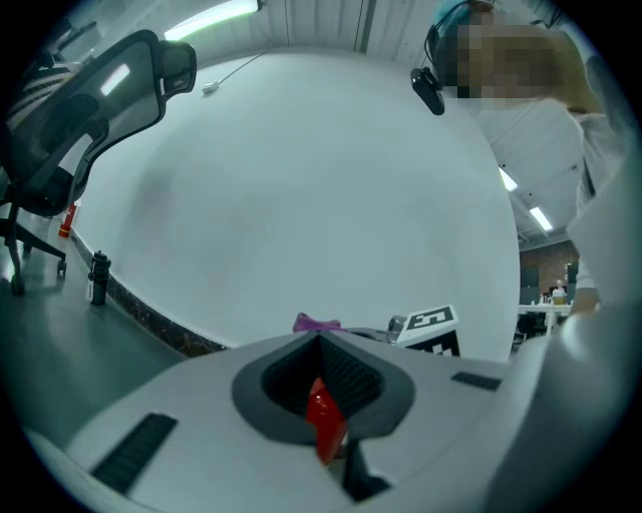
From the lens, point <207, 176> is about forty-two centimetres away.
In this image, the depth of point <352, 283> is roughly thirty-eight centimetres.
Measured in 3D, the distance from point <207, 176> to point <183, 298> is forty-one centimetres.
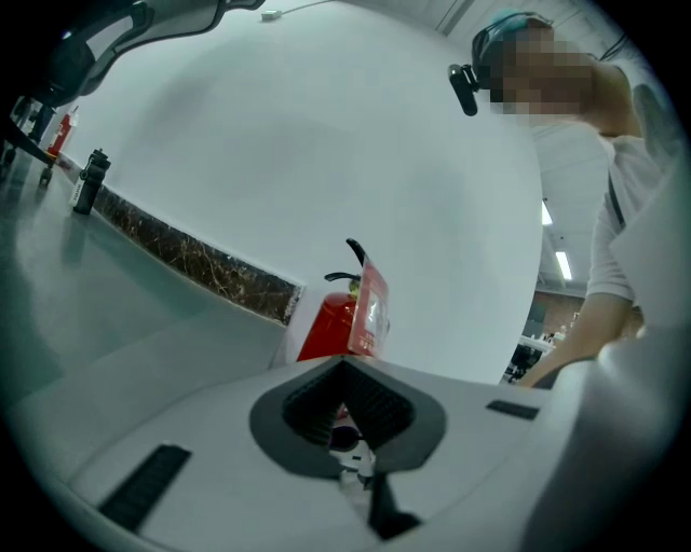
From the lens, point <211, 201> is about thirty centimetres away.
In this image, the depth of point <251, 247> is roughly thirty-three centimetres.
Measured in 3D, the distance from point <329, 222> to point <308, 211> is five centimetres.
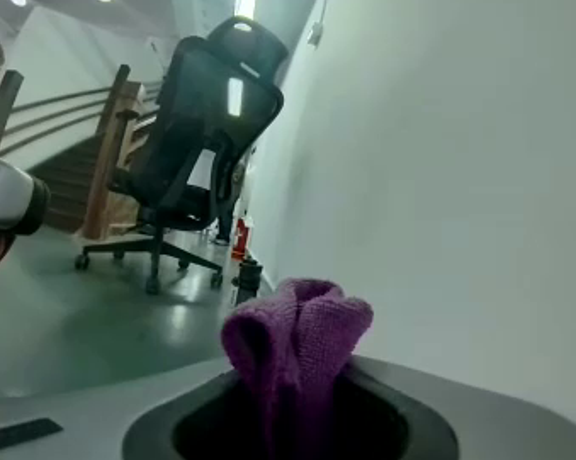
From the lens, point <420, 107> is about twenty-nine centimetres away.
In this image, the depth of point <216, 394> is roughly seven centimetres.
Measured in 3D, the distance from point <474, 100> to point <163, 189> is ninety-seven centimetres.
